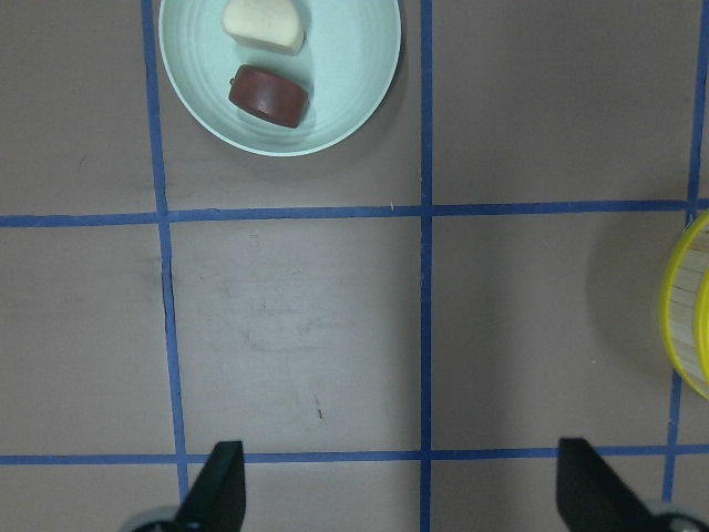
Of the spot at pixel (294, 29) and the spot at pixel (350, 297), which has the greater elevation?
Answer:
The spot at pixel (294, 29).
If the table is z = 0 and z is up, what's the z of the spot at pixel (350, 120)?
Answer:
1.7 cm.
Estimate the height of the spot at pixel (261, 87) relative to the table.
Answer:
4.3 cm.
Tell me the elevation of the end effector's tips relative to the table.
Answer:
32.1 cm.
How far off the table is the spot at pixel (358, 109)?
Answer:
1.5 cm.
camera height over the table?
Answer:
47.1 cm.
